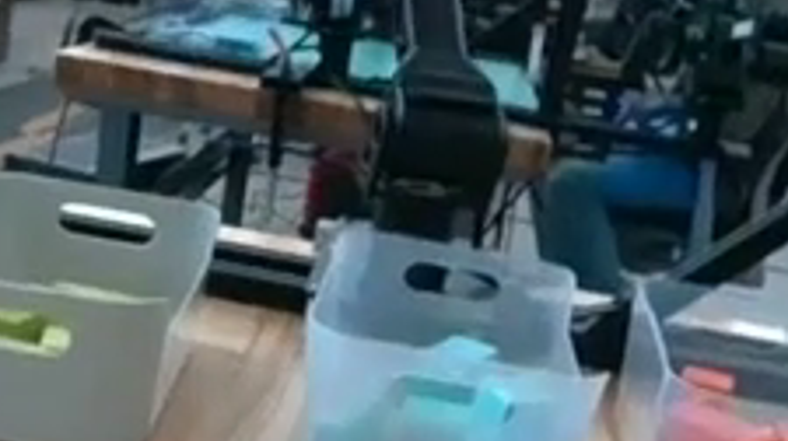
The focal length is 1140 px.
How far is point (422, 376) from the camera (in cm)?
50.5
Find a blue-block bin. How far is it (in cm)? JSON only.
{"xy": [453, 397], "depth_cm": 50.8}
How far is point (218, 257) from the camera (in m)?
0.81
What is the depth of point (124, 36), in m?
1.68
